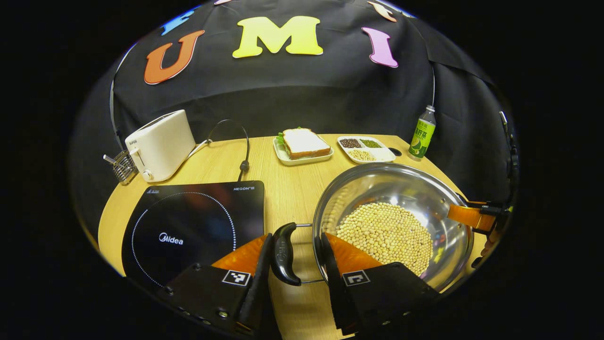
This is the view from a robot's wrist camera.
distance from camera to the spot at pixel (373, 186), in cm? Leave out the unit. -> 22.5
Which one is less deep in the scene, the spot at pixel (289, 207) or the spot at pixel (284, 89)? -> spot at pixel (289, 207)
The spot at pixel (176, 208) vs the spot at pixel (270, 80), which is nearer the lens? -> spot at pixel (176, 208)
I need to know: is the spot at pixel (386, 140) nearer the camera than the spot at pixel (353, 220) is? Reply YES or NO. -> NO
